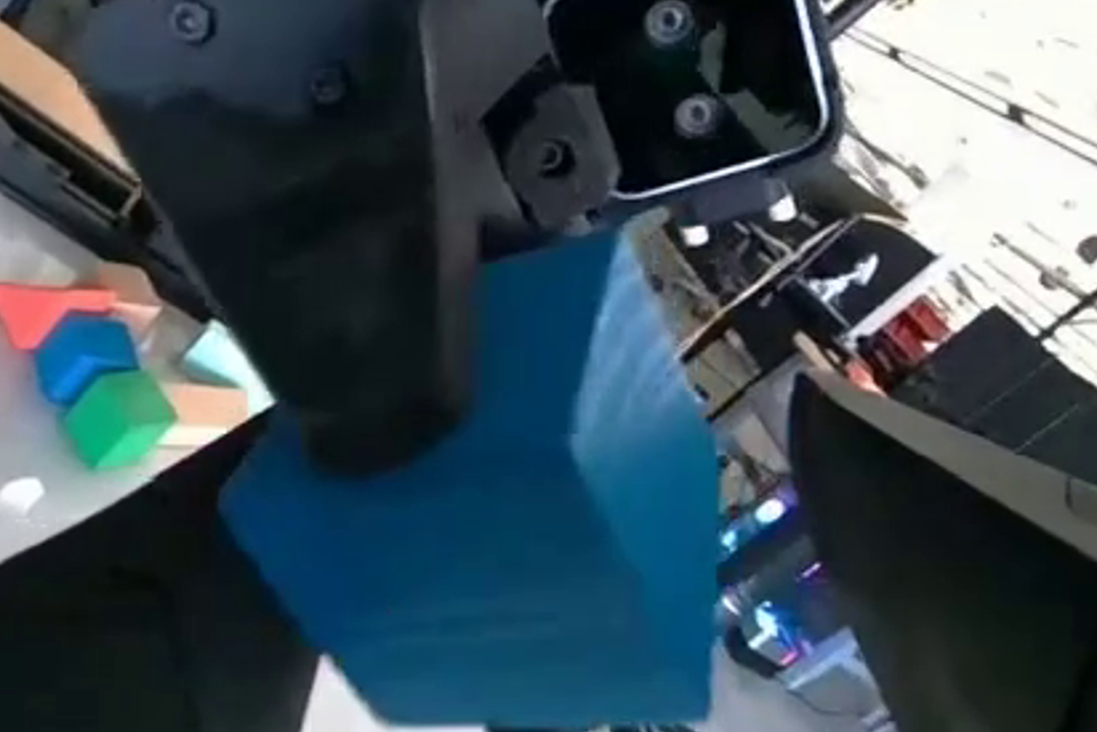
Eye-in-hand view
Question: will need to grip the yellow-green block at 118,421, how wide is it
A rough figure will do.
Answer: 4 centimeters

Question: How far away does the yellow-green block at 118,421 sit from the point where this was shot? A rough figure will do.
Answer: 36 centimeters

